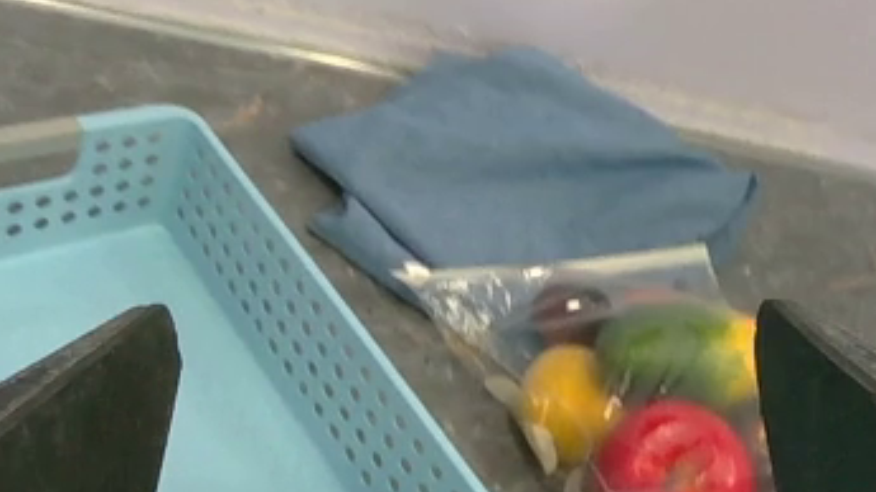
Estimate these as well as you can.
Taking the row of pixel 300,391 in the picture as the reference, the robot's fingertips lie above it.
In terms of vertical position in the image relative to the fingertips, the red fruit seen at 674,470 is further down.
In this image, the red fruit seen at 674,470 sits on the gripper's right.
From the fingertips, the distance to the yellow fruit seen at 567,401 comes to 0.394 meters.
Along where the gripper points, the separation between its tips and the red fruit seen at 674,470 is 0.119 meters.
